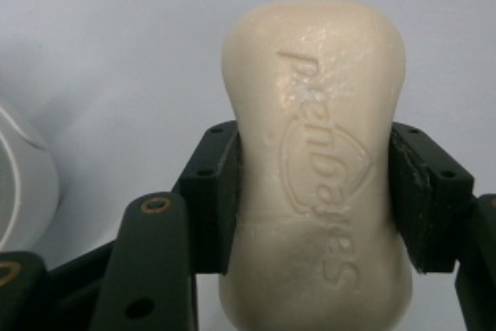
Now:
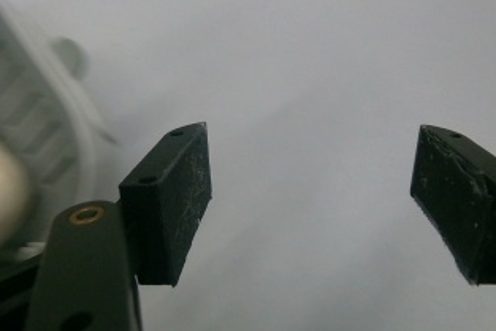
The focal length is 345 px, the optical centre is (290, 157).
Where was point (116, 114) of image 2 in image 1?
[33, 114]
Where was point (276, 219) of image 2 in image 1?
hidden
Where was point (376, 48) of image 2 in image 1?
out of view
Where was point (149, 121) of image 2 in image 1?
[68, 115]
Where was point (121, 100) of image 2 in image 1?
[35, 98]
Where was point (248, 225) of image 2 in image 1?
hidden
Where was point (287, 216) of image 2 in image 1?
hidden
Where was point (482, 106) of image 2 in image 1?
[418, 42]
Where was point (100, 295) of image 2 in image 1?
on the gripper
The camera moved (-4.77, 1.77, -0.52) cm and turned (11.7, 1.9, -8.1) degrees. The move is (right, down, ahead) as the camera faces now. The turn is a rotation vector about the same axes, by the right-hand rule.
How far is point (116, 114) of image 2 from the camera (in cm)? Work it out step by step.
Same point in image 1: (33, 114)
Lens distortion: small
Corrected for the turn = (33, 114) rotated by (-11.7, -1.9, 8.1) degrees = (23, 147)
Disparity in x = 23 - 116 = -93 px
Pixels from centre = 23 - 290 = -267 px
Depth = (focal length * move right - pixels from centre * move ahead) / disparity = (345 * (-4.77) - (-267) * (-0.52)) / (-93) = (-1645.65 - 138.84) / (-93) = -1784.49 / (-93) = 19.2 cm
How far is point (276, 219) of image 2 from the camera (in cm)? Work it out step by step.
Same point in image 1: hidden, so can't triangulate
Depth by eye ~ 17.9 cm
